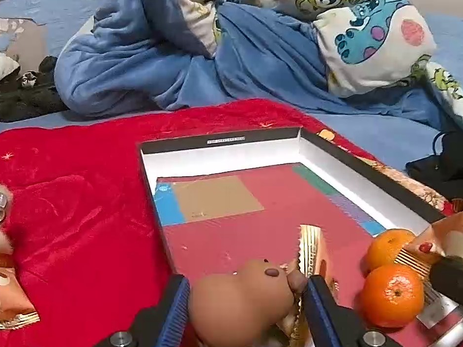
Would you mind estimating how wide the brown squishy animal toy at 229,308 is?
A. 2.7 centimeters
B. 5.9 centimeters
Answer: A.
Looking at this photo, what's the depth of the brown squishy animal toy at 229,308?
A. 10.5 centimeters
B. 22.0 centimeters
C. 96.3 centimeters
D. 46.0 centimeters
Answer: A.
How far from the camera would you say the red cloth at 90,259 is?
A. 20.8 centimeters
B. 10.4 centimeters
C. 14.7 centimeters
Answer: A.
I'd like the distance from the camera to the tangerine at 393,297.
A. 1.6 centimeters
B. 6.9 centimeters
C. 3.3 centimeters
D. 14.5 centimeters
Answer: D.
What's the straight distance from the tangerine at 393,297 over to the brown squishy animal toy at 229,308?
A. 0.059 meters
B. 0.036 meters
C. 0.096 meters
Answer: C.
